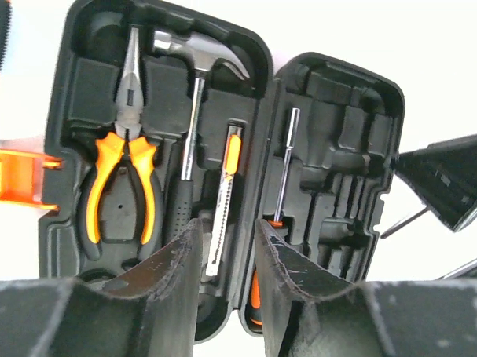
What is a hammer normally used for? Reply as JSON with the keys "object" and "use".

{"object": "hammer", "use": "driving in and pulling out nails"}

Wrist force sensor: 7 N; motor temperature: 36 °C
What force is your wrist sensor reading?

7 N

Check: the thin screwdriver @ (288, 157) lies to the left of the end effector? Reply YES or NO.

NO.

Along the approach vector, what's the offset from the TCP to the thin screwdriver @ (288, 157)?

Approx. 11 cm.

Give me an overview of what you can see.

An open black case holding several hand tools lies on a white surface. Some of the tools have orange parts, and each sits in a molded recess. My dark gripper fingers reach in from the bottom of the view.

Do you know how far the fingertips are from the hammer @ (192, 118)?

Approx. 11 cm.

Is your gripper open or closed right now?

Partly open

